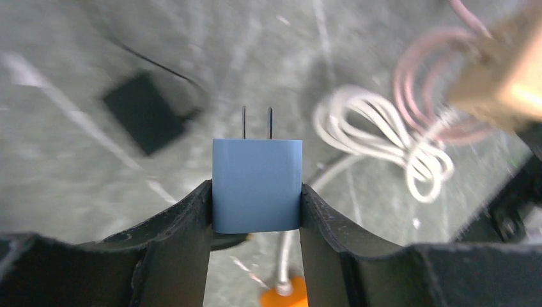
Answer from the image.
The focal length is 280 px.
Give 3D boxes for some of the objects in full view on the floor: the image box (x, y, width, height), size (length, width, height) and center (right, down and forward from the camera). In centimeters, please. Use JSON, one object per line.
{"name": "white coiled cord", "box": [313, 85, 145, 118], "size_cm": [19.5, 8.4, 3.1], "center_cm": [13.4, -1.3, 27.4]}

